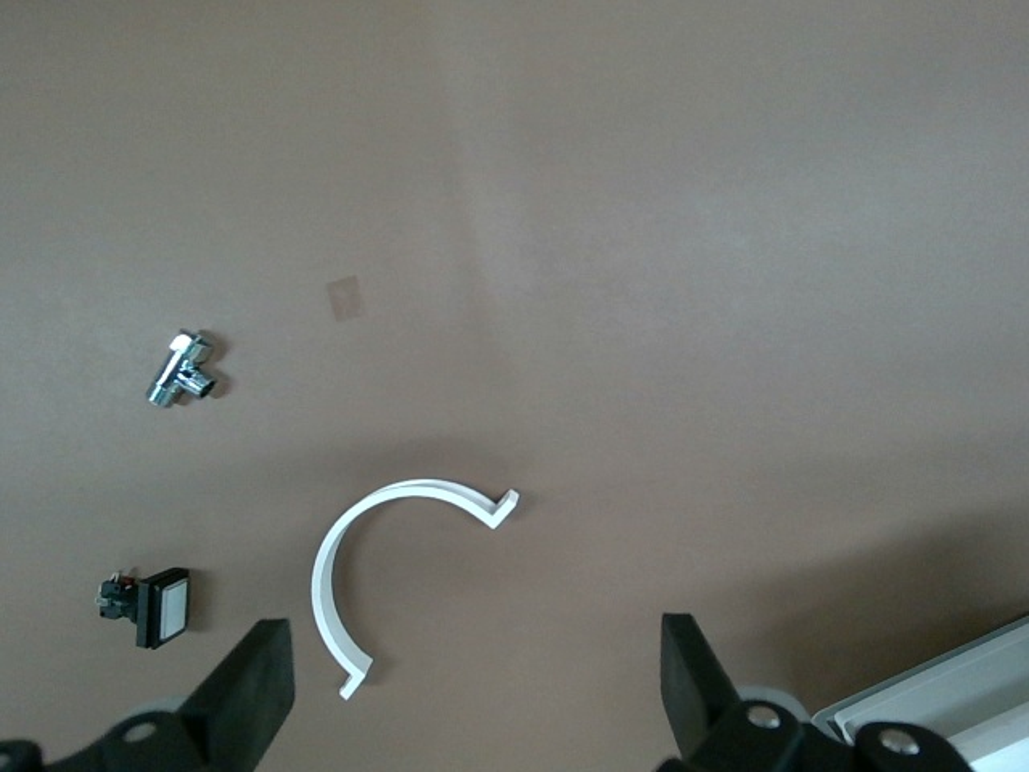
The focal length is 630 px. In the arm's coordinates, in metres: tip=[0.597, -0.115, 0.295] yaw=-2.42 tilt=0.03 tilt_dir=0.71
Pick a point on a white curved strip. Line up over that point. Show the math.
White curved strip: at (325, 589)
Where the gripper would land: (516, 440)
Error right in the picture: about -0.145 m
Error up in the picture: about -0.108 m
Picture right, in the arm's axes = (cos(yaw), sin(yaw)) = (cos(-2.42), sin(-2.42)) = (-0.751, -0.661)
Picture up, in the arm's axes = (-sin(yaw), cos(yaw)) = (0.661, -0.751)
Move = error right * picture right + error up * picture up = -0.145 * (-0.751, -0.661) + (-0.108) * (0.661, -0.751) = (0.038, 0.177) m
New position = tip + move = (0.597, -0.115) + (0.038, 0.177) = (0.635, 0.062) m
Distance to move = sqrt(0.038^2 + 0.177^2) = 0.181 m
Lined up already (within 0.02 m)? 0.181 >= 0.02, so no
